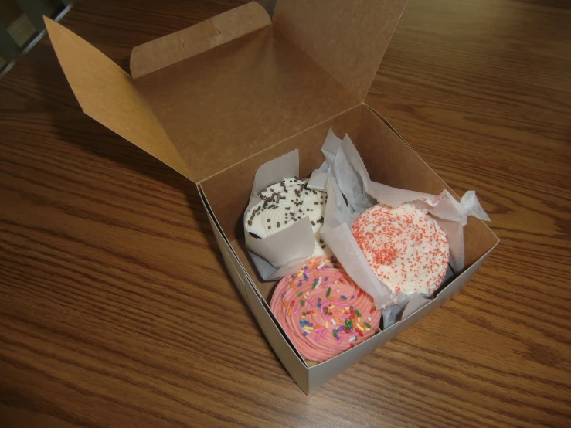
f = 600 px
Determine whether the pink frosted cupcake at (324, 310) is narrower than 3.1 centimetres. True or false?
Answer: False
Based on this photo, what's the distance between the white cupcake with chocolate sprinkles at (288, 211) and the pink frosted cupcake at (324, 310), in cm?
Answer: Approximately 9.4 centimetres
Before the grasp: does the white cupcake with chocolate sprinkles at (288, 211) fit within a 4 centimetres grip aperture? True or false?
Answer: False
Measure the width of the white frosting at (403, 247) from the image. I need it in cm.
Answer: Approximately 7.6 centimetres
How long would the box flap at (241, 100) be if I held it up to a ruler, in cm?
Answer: Approximately 14.3 centimetres
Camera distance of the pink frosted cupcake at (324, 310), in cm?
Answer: Approximately 41.5 centimetres
